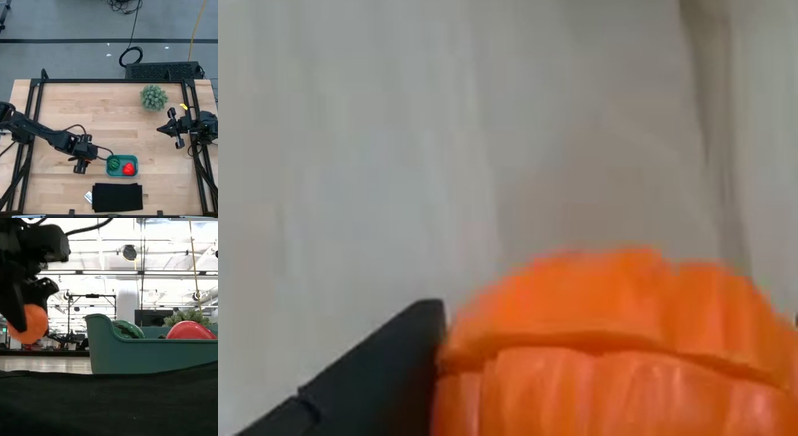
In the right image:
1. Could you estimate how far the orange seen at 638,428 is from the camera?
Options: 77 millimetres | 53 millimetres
77 millimetres
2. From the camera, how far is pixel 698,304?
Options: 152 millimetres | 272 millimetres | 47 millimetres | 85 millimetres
85 millimetres
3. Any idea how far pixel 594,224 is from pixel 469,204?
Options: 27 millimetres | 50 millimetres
27 millimetres
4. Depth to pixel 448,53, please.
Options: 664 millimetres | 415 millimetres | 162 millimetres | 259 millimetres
162 millimetres
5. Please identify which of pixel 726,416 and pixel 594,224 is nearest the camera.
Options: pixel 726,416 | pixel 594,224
pixel 726,416
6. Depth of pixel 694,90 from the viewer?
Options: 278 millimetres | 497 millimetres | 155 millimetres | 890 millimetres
155 millimetres
